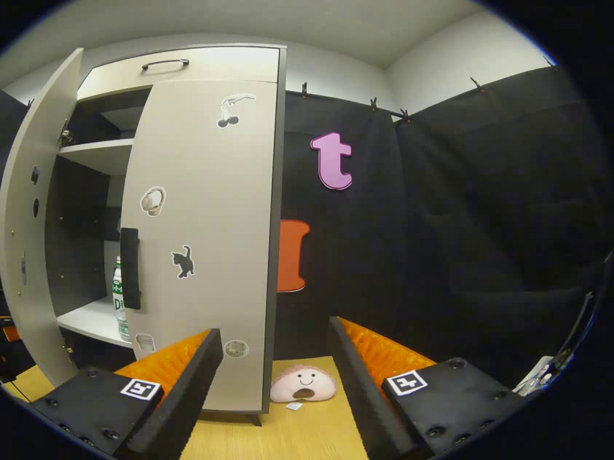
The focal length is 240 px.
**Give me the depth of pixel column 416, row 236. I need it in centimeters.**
99.9 centimeters

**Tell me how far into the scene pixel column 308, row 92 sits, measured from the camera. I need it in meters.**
1.042 meters

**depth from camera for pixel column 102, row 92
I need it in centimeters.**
31.2 centimeters

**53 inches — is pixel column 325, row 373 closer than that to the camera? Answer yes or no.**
yes

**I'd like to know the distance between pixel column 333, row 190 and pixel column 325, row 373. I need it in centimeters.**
78.9 centimeters

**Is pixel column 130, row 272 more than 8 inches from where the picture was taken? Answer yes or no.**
yes

